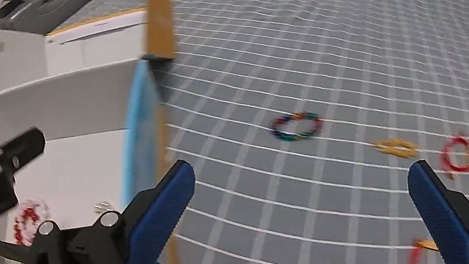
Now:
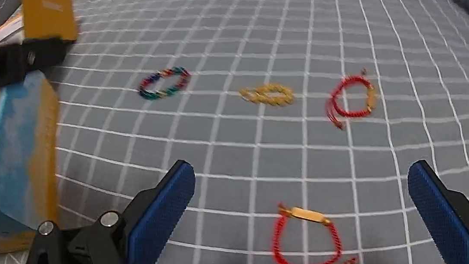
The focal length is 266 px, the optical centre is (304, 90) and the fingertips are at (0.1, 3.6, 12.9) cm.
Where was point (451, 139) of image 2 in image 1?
out of view
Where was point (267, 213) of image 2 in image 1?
[404, 246]
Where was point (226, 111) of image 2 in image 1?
[366, 160]
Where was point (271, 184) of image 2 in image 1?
[408, 222]
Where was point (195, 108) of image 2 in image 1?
[335, 154]
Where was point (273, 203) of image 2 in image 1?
[409, 237]
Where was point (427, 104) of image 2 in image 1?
out of view
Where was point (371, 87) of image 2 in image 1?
out of view
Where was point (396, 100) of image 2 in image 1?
out of view
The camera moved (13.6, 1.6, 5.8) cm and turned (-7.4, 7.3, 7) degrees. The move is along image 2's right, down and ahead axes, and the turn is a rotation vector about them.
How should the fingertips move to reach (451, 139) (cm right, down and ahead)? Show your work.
In image 1: out of view, so can't triangulate
Estimated depth: about 28.7 cm
Right of the camera: about 18.0 cm
Down from the camera: about 6.0 cm
Offset = (right, down, depth) - fingertips = (18.0, 6.0, 28.7) - (0.1, 3.6, 12.9) = (17.9, 2.4, 15.8) cm
Is that point where the fingertips would close? no
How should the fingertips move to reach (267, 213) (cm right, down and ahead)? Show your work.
In image 1: (404, 246)
Lens distortion: too large to triangulate
Estimated depth: about 22.7 cm
Right of the camera: about -3.4 cm
Down from the camera: about 11.5 cm
Offset = (right, down, depth) - fingertips = (-3.4, 11.5, 22.7) - (0.1, 3.6, 12.9) = (-3.5, 7.9, 9.8) cm
Is that point where the fingertips would close? no
